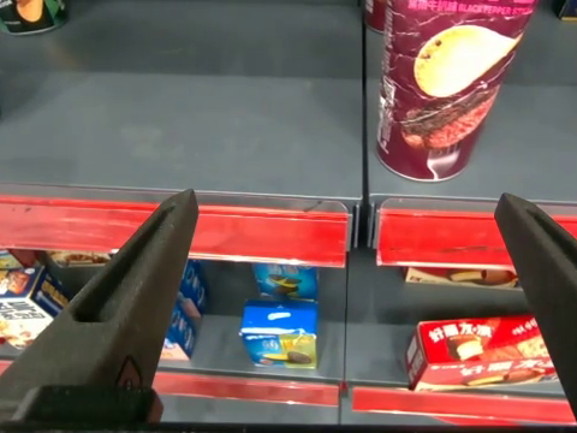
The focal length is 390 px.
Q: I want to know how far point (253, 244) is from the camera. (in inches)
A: 10.5 inches
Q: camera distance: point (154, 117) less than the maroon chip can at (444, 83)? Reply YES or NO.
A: NO
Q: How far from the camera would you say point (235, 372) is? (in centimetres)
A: 56.0 centimetres
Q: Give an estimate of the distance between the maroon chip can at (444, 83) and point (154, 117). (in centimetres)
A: 22.8 centimetres
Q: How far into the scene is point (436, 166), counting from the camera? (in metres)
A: 0.245 metres
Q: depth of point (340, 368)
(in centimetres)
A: 56.1 centimetres
